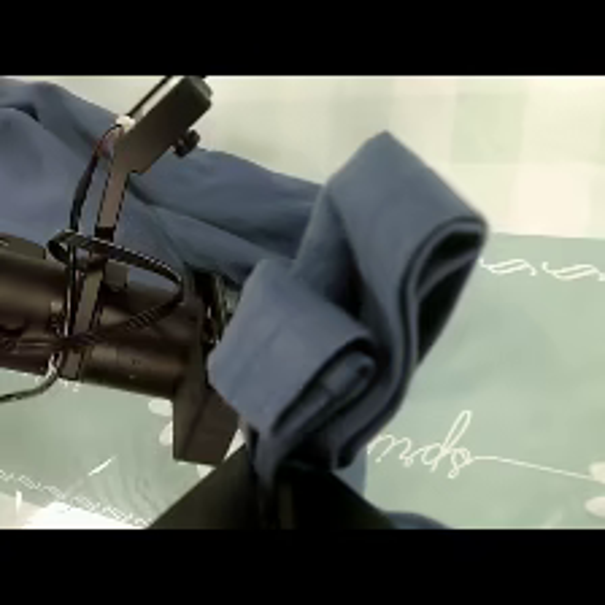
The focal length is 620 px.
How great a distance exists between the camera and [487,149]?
1.215 feet

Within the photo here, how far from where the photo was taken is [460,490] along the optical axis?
1.315 ft

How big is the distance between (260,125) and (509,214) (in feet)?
0.585

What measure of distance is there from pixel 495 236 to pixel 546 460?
0.456 feet

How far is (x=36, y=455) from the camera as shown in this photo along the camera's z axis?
1.876ft

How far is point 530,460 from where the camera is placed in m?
0.379

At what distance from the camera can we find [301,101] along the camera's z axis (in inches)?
16.47

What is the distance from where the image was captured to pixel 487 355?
383mm

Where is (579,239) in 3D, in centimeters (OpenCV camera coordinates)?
(18.0, -5.5, 35.3)

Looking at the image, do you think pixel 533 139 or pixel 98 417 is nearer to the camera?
pixel 533 139

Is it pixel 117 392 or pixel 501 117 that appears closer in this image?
pixel 501 117

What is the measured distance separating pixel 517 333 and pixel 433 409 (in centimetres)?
7.1

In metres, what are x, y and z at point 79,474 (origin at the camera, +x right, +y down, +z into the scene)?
(-0.163, 0.123, 0.551)

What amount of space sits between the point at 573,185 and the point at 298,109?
0.590 ft

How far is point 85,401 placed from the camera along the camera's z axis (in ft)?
1.763

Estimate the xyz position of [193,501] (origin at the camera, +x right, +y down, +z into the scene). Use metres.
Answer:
(-0.016, 0.039, 0.146)

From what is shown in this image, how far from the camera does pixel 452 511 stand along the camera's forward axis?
404mm

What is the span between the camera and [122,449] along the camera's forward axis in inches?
20.65

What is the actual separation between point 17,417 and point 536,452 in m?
0.441

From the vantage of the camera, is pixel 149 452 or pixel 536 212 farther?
pixel 149 452

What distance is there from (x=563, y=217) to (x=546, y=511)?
0.177 meters
